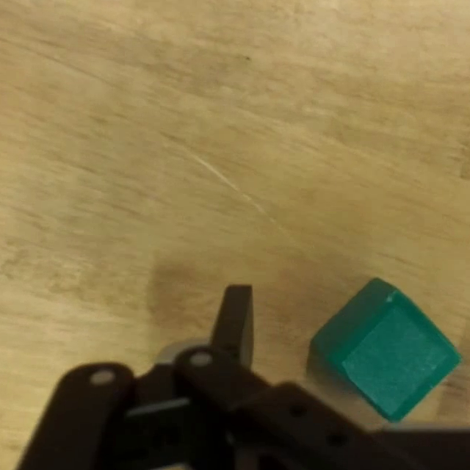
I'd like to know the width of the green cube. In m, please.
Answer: 0.040 m.
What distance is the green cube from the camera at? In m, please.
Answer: 0.169 m.
